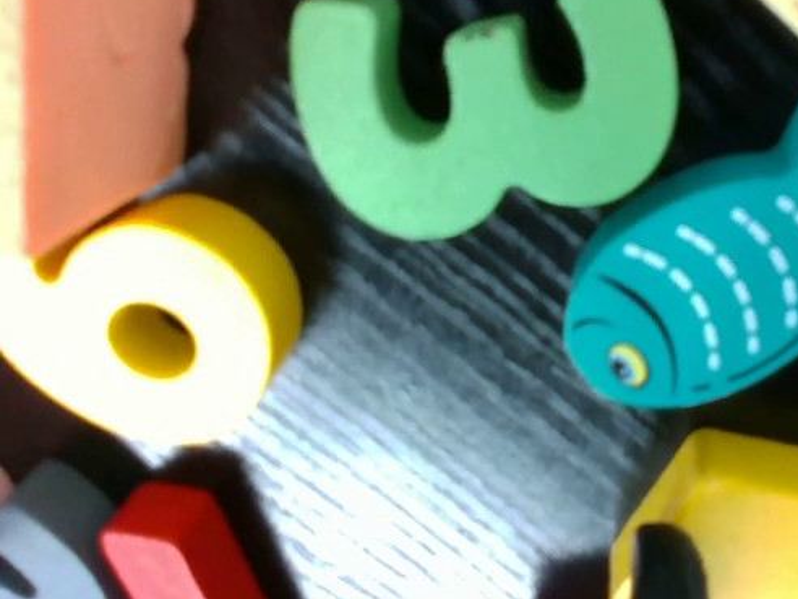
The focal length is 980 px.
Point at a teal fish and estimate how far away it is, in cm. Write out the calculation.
Position in the image: (730, 267)
Edges: (685, 170), (793, 357)
Apparent span = √((793 − 685)² + (357 − 170)²) = 216 px
Real span ≈ 2.1 cm
Distance = focal length × real span / apparent span = 980 × 2.1 / 216 = 9.5 cm
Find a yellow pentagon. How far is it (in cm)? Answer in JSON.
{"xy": [790, 525], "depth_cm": 10.4}
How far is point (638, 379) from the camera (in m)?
0.100
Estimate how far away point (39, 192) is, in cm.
7.8
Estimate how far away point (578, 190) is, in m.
0.093
